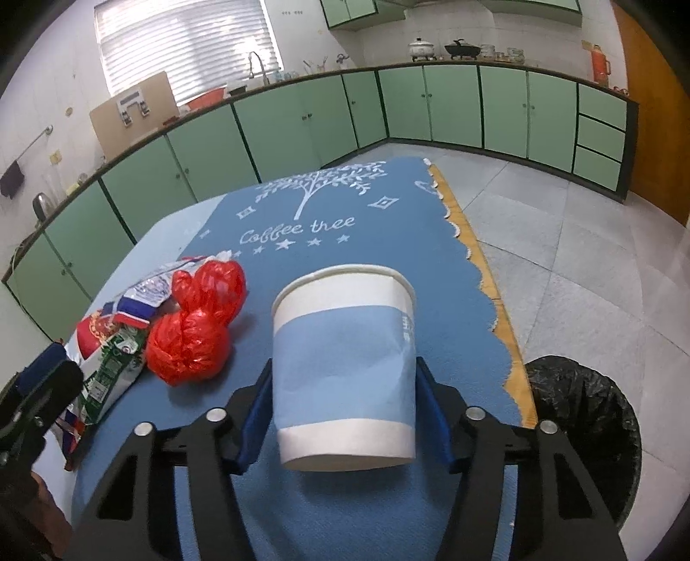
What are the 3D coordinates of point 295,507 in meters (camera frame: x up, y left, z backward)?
(-0.101, 0.023, -0.094)

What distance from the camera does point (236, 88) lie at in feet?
3.807

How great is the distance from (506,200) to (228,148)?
160.4cm

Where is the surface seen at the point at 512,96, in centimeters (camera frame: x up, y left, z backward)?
(134.6, -114.3, -115.1)

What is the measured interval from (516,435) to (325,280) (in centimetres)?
9.1

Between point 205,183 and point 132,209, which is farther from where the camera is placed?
point 205,183

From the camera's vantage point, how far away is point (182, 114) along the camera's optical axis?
1084 millimetres

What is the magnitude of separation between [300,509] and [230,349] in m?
0.106

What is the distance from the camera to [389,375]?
85mm

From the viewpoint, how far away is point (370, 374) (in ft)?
0.277

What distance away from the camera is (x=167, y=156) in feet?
3.483

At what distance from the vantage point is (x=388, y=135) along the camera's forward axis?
2169 millimetres

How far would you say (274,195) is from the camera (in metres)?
0.347

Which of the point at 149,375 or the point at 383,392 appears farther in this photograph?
the point at 149,375

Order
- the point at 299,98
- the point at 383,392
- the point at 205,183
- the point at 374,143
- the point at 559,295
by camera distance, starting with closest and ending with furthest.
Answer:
the point at 383,392 → the point at 559,295 → the point at 205,183 → the point at 299,98 → the point at 374,143

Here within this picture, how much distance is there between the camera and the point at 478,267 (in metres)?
0.186

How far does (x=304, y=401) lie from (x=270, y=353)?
0.087 m
